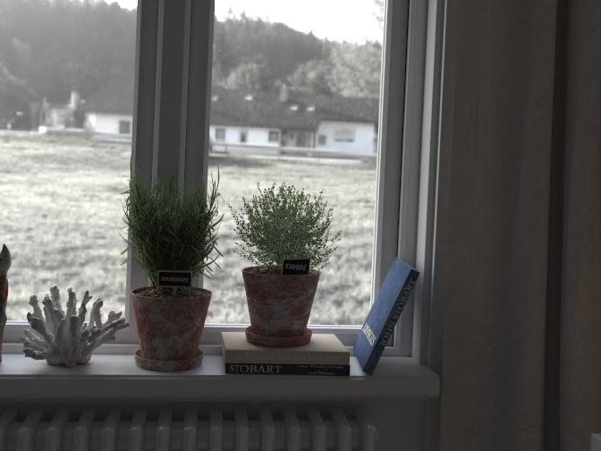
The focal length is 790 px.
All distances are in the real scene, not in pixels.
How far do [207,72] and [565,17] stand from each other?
2.39 ft

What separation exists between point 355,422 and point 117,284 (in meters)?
0.56

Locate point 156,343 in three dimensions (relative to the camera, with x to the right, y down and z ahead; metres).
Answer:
(-0.27, 0.22, 1.51)

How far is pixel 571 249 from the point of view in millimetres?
1467

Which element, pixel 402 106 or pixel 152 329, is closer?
pixel 152 329

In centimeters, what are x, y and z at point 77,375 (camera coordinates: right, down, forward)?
(-40, 27, 147)

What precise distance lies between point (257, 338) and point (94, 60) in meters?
0.65

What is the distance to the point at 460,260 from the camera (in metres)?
1.53

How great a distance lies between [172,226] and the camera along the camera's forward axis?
1.51 meters

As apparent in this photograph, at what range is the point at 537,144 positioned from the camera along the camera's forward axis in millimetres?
1476

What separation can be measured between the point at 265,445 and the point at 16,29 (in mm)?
949

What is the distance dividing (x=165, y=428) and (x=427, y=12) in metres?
0.97

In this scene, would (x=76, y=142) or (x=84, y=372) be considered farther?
(x=76, y=142)

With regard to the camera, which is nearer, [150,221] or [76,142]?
[150,221]

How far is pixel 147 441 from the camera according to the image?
4.86 feet

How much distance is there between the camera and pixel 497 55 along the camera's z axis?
4.93ft

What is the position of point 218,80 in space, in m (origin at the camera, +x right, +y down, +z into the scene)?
(-0.17, -0.30, 1.65)

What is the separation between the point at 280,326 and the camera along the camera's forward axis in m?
1.53

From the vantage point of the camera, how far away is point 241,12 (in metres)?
1.65

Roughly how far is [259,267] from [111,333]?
319 mm

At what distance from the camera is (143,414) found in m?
1.52
